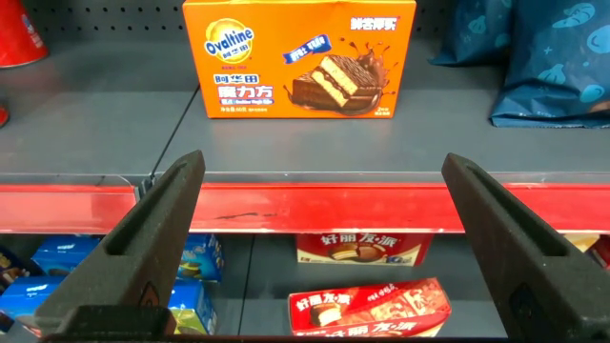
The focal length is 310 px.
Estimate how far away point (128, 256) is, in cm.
7.4
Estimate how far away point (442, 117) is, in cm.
30.2
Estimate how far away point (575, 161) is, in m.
0.248
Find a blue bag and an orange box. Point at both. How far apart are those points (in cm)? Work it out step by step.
Blue bag: pixel (553, 48), depth ≈ 27.1 cm
Orange box: pixel (300, 56), depth ≈ 27.2 cm
Gap across the image ≈ 22.3 cm
Depth gap = 27.2 − 27.1 = 0.1 cm
Straight-line distance = √(gap across the image² + depth gap²) = √(22.3² + 0.1²) = 22.3 cm
